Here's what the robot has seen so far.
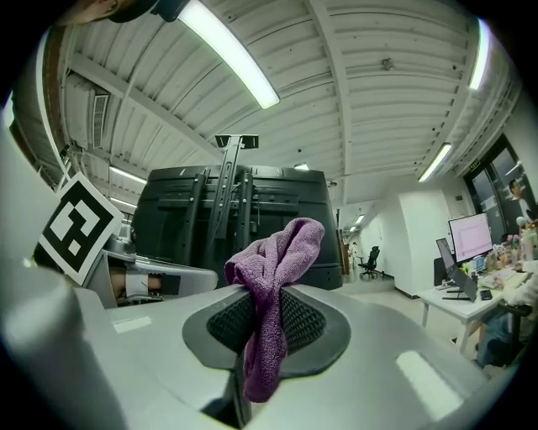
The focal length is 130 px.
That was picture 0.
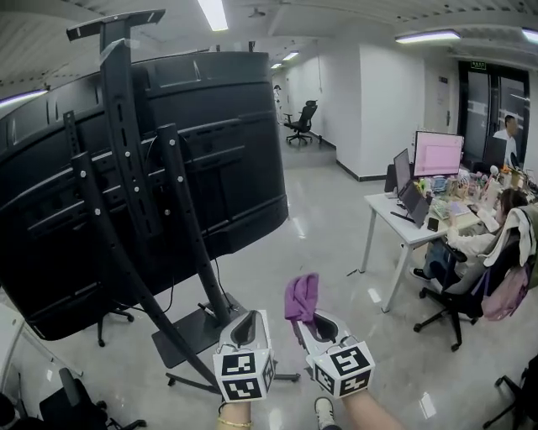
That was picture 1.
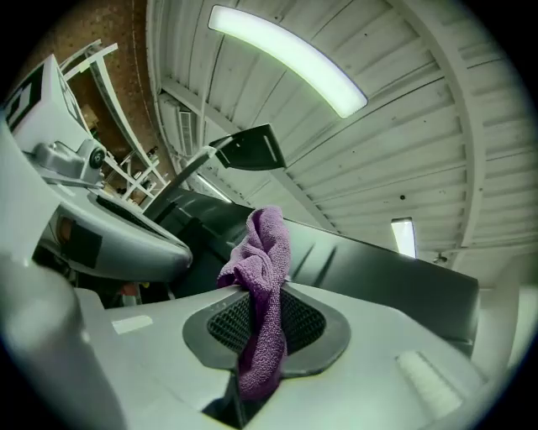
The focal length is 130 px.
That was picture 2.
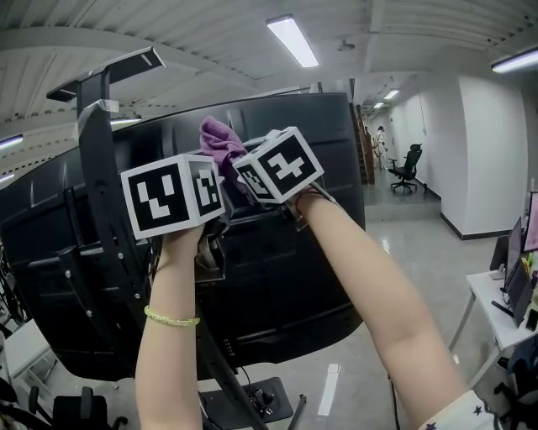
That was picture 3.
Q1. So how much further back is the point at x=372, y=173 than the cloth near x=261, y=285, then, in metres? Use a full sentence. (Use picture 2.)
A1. The distance from the camera to the point at x=372, y=173 exceeds that to the cloth near x=261, y=285 by 0.970 meters.

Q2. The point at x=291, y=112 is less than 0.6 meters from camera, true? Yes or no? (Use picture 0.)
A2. No

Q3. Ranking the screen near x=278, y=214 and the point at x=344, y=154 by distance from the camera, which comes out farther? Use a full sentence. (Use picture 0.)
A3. Checking the screen near x=278, y=214 against the point at x=344, y=154, the farther from the camera turns out to be the point at x=344, y=154.

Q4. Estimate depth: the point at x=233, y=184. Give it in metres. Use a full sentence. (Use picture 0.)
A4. The distance between the camera and the point at x=233, y=184 comes out to 0.531 meters.

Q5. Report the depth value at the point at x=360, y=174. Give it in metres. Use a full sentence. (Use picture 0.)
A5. The point at x=360, y=174 sits 2.277 meters from the camera.

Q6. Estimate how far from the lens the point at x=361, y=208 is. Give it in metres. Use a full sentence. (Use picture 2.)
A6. The point at x=361, y=208 is at a depth of 1.483 meters.

